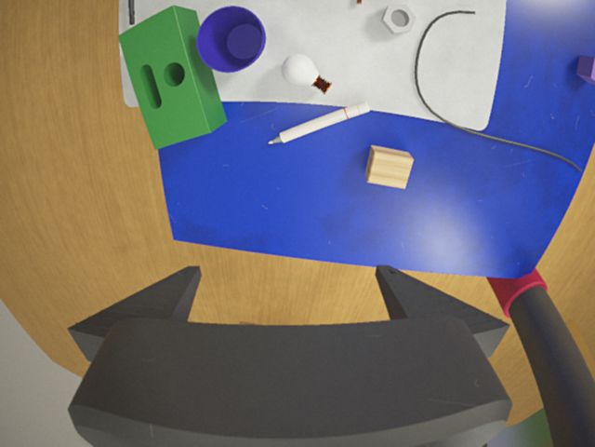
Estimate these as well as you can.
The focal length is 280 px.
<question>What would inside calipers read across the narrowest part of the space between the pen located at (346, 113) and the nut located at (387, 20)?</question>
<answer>6.9 centimeters.</answer>
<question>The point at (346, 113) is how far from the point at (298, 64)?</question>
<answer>6.2 centimeters.</answer>
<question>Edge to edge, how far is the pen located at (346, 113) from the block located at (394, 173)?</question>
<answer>3.4 centimeters.</answer>
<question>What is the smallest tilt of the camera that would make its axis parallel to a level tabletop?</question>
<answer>56 deg.</answer>
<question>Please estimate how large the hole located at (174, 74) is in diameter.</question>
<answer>2.2 centimeters.</answer>
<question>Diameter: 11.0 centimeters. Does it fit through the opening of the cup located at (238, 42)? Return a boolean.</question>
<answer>False</answer>
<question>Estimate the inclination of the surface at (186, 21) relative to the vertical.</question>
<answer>0 deg.</answer>
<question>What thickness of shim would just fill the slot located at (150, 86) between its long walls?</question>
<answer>1.4 centimeters.</answer>
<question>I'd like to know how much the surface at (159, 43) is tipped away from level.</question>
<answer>0 deg.</answer>
